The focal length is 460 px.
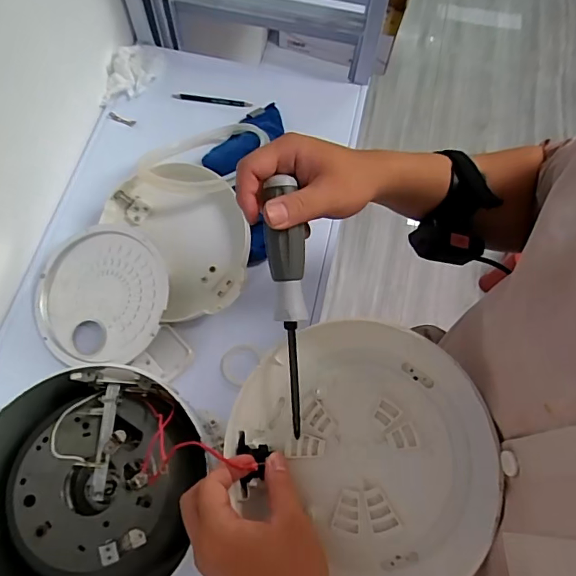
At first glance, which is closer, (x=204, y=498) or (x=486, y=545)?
(x=486, y=545)

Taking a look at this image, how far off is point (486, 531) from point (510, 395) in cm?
8.8

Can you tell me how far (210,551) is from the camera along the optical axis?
301 mm

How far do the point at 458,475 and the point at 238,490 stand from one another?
6.62 inches

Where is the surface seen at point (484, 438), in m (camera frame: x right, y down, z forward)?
(0.134, 0.103, 0.315)

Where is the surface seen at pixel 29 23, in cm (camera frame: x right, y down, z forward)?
(-38.8, -39.7, 69.4)

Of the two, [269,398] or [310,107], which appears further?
[310,107]

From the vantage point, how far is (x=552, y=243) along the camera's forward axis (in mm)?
285

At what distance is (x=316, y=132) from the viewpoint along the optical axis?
847 millimetres

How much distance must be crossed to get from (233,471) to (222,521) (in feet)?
0.158

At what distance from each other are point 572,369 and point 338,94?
2.175 feet

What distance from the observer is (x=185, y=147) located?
0.727 meters

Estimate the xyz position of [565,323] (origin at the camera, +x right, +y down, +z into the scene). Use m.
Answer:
(0.155, 0.020, 0.257)

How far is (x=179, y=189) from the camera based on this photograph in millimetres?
592

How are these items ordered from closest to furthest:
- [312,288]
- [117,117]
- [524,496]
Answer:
[524,496], [312,288], [117,117]

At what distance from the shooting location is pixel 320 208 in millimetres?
355

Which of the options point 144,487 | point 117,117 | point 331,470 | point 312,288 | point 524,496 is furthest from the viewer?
point 117,117

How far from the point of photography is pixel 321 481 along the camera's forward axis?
36.5cm

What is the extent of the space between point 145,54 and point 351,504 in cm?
77.3

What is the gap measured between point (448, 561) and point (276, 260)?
9.49 inches

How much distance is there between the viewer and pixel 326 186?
1.161 feet

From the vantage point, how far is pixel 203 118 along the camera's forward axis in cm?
78.0
